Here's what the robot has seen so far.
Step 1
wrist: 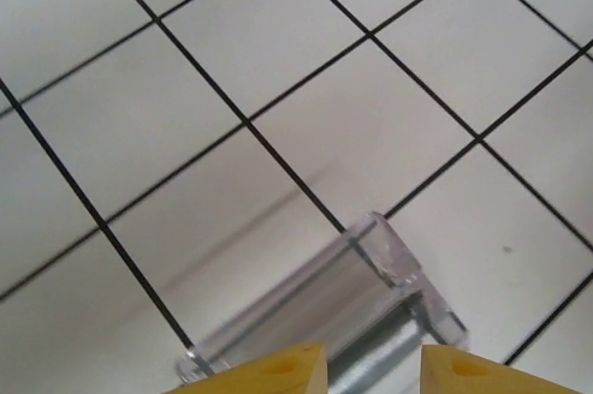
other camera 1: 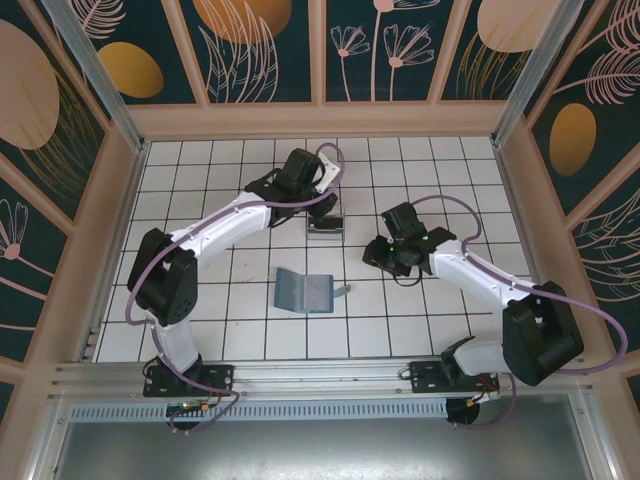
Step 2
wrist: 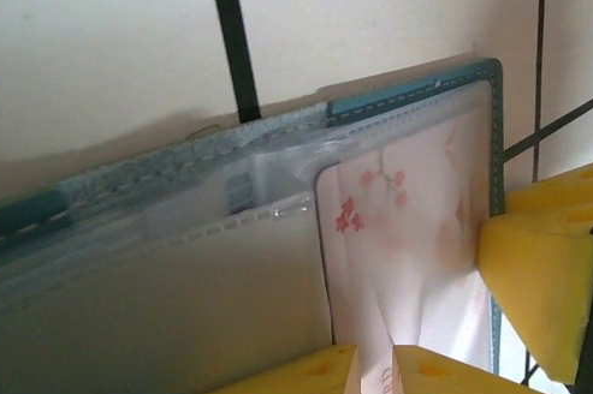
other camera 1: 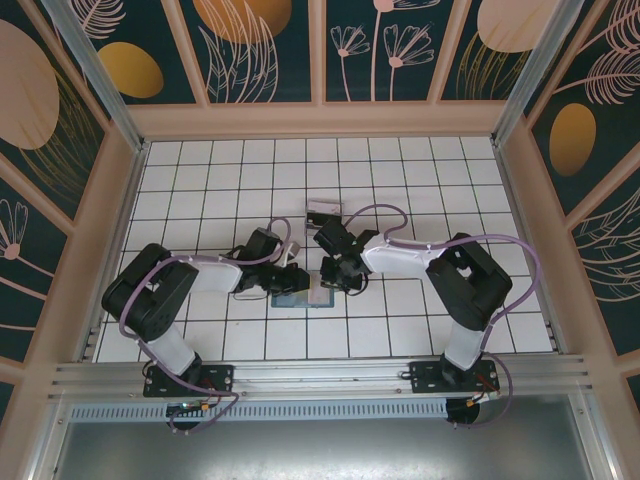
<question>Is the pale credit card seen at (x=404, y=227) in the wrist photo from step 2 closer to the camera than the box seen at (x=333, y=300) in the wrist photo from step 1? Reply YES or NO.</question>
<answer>YES</answer>
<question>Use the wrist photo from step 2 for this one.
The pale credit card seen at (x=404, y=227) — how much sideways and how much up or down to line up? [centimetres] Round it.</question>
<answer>1 right, 2 up</answer>
